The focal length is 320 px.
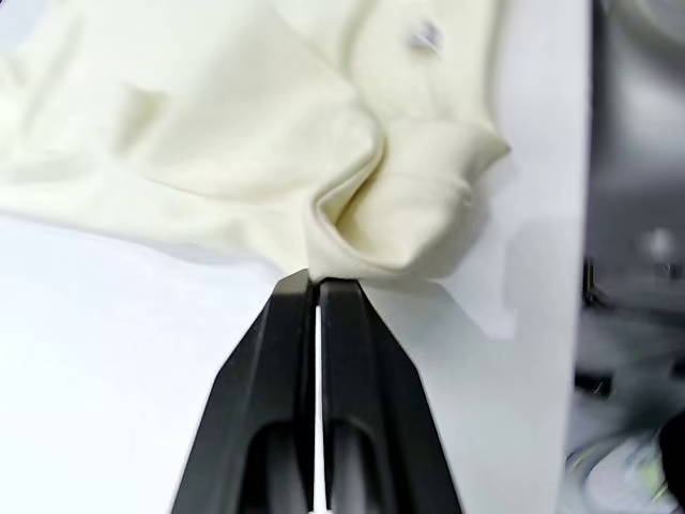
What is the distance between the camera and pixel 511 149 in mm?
114

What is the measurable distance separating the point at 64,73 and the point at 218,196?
0.612ft

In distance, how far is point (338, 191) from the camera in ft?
0.33

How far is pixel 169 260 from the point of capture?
0.15m

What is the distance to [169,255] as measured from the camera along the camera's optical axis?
0.15 metres

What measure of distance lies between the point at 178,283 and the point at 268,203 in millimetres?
60

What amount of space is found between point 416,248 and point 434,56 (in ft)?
0.28

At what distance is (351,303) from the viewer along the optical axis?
0.07 metres

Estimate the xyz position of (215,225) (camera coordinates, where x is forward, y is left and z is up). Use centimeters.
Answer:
(13.6, 5.3, 1.9)

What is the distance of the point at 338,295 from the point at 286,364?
0.02m

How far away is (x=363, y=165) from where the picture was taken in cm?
10.3

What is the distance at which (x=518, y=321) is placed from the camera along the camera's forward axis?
0.360ft

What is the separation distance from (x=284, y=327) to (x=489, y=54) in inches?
5.05

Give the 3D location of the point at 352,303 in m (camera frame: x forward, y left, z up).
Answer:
(0.073, -0.002, -0.007)

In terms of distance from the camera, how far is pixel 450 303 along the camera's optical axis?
107mm

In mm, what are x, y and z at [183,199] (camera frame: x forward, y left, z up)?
(149, 73, 33)

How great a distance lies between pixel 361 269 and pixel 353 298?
0.01 meters

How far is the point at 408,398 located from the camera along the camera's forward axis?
5.9cm
